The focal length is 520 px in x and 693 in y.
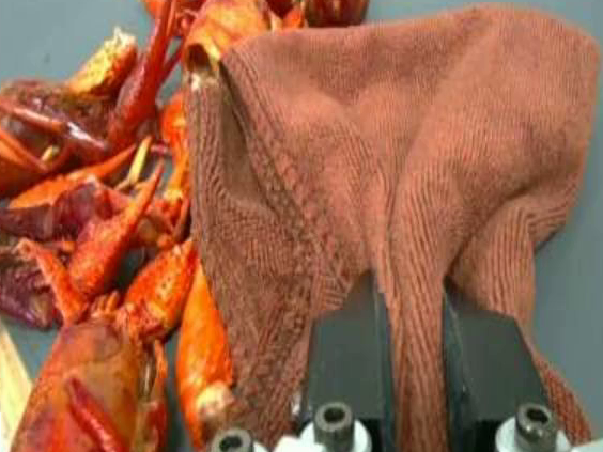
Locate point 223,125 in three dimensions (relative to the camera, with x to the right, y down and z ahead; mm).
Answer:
(-22, -21, 156)

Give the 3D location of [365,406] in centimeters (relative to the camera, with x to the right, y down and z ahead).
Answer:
(1.1, 2.3, 8.6)

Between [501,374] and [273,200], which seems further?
[273,200]

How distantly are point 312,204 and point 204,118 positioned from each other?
38 millimetres

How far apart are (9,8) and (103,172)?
0.179 metres

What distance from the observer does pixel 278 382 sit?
0.128 m

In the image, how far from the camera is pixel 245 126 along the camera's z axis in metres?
0.157

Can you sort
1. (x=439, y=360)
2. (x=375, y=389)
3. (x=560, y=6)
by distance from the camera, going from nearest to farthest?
(x=375, y=389), (x=439, y=360), (x=560, y=6)

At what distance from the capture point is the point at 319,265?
0.452 feet

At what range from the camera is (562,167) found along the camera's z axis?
149 mm

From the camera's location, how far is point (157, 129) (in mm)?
219

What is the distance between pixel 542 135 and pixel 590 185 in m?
0.022

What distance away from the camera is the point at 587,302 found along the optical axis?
0.418 ft

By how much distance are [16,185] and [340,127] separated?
0.399 ft

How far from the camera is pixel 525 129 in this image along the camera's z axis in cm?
14.7

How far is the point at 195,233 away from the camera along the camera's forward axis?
0.493 feet

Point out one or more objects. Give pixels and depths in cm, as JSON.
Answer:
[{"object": "towel", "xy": [403, 144], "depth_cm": 15.5}]

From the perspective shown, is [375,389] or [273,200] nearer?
[375,389]
